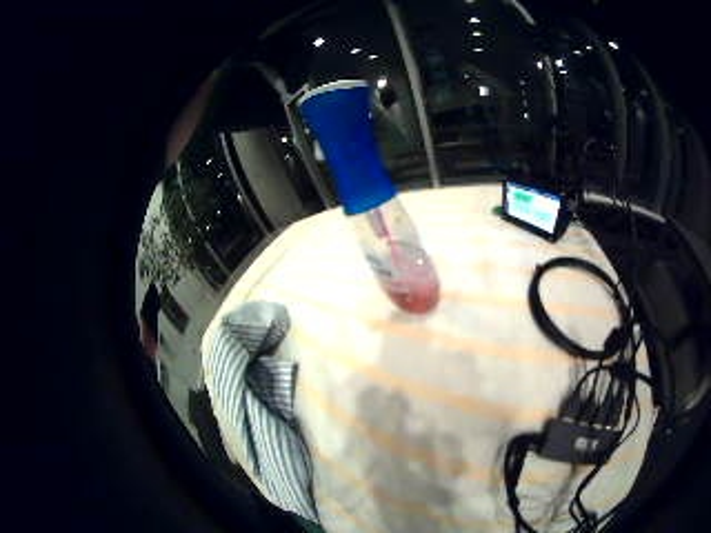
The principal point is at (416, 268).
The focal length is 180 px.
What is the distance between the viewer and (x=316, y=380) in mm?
205

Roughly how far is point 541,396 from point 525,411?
0.081 feet

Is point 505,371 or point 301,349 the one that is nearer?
point 505,371

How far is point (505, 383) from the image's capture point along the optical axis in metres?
0.160

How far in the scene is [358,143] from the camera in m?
0.110

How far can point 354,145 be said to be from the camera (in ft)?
0.361

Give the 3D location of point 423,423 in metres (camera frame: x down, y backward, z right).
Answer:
(0.170, -0.152, 0.007)

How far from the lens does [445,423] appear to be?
14.8 centimetres

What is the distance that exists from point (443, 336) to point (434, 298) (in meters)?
0.049

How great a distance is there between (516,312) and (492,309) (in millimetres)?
33

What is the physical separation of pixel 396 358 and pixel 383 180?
19.8cm

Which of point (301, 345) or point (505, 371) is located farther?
point (301, 345)

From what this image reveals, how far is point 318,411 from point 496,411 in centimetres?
22.6

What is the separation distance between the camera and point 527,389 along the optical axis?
0.480ft

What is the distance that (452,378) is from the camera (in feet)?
0.589

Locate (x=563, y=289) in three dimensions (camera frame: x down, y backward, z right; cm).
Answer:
(3.0, -20.6, 21.2)

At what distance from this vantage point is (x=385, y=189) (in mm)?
142

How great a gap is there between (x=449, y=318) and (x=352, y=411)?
0.178 metres

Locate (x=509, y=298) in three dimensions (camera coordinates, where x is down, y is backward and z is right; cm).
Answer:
(4.0, -22.4, 12.5)

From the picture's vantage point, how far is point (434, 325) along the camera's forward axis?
8.97 inches
